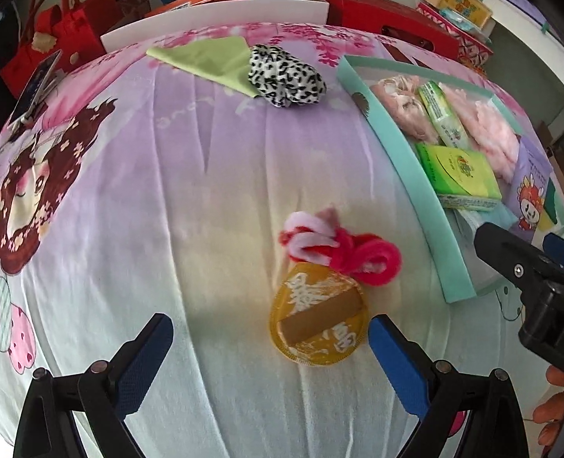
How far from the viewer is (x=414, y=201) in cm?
15.1

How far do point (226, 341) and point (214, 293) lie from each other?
0.089 feet

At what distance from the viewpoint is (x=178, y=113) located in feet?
0.574

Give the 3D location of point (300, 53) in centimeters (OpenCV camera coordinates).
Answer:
(2.5, -20.8, 22.9)

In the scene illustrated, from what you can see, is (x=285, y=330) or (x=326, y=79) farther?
(x=326, y=79)

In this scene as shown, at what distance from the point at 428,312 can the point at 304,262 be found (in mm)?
89

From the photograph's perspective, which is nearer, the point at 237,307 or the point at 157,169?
the point at 237,307

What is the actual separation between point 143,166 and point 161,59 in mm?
179

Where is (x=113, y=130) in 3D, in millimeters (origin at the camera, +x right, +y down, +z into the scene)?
(-150, -94, 166)

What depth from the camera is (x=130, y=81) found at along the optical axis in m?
0.200

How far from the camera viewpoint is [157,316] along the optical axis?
94 millimetres

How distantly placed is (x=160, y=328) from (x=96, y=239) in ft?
0.295

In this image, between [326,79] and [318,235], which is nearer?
[318,235]

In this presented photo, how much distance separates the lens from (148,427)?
0.086m

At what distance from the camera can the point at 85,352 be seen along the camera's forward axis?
99 millimetres

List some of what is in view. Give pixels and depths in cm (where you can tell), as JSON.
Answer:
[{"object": "round gold fabric pouch", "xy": [319, 315], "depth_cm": 10.7}, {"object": "pink-and-white fuzzy cord", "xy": [342, 249]}]

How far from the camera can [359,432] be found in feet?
0.313

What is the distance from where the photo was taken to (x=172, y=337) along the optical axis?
102mm
